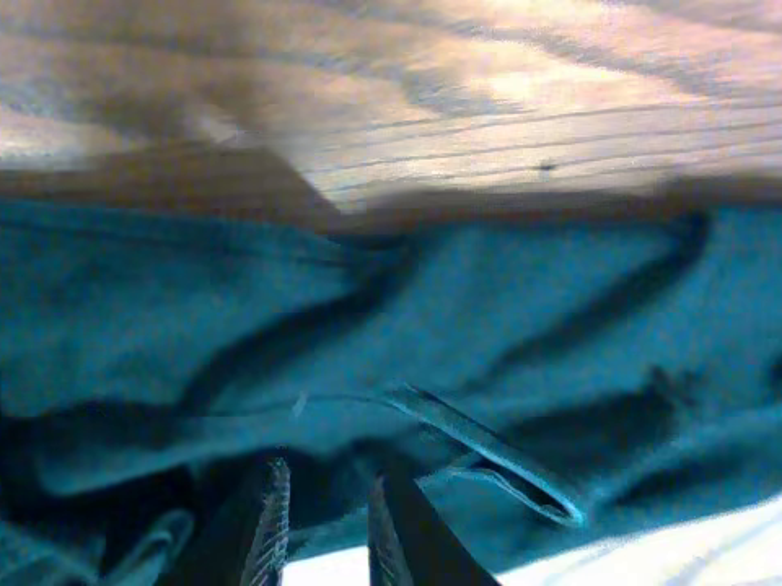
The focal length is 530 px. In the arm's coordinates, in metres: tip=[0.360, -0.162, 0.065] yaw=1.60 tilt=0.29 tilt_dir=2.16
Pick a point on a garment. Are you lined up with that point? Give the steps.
Garment: pixel (80, 355)
Going straight down, the gripper lands at: (259, 341)
Gap right in the picture: about -0.050 m
Gap up in the picture: about 0.000 m
Picture right, in the arm's axes = (cos(yaw), sin(yaw)) = (cos(1.60), sin(1.60)) = (-0.029, 1.000)
Picture up, in the arm's axes = (-sin(yaw), cos(yaw)) = (-1.000, -0.029)
Move = gap right * picture right + gap up * picture up = -0.050 * (-0.029, 1.000) + 0.000 * (-1.000, -0.029) = (0.001, -0.050) m
Target = tip + move = (0.360, -0.162) + (0.001, -0.050) = (0.361, -0.212) m
Distance to move = sqrt(0.001^2 + (-0.050)^2) = 0.050 m
Lined up (within 0.02 m)? 0.050 >= 0.02, so no
